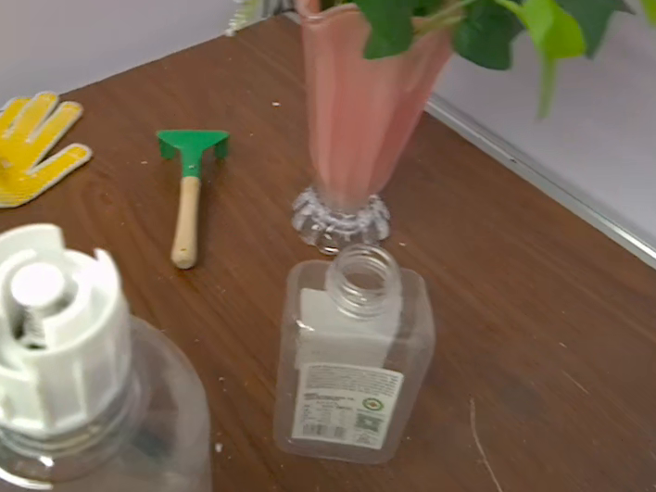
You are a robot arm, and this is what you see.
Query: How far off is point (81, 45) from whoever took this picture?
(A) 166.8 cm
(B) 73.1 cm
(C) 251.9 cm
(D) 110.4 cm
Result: (B)
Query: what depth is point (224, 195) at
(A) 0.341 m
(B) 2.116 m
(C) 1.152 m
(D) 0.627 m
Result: (D)
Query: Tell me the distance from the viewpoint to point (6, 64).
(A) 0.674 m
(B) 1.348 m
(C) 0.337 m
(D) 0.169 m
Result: (A)
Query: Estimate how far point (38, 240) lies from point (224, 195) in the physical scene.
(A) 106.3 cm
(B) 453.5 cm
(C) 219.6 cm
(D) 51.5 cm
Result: (D)
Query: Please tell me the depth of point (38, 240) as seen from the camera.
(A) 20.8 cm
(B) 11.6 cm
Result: (B)
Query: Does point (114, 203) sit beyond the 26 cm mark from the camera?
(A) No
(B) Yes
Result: (B)
